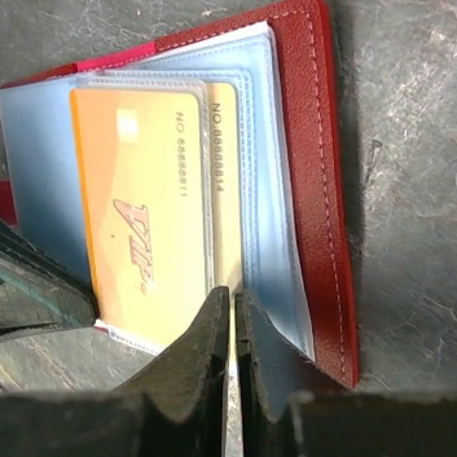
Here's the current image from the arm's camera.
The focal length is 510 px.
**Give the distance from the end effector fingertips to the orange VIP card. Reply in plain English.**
I'd put it at 5.8 cm.

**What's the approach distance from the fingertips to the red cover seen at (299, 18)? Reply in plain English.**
3.6 cm.

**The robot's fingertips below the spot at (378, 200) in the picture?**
Yes.

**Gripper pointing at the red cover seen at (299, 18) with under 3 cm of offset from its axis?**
No.

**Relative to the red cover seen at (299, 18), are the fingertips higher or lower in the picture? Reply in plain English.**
In the picture, the fingertips appear lower than the red cover seen at (299, 18).

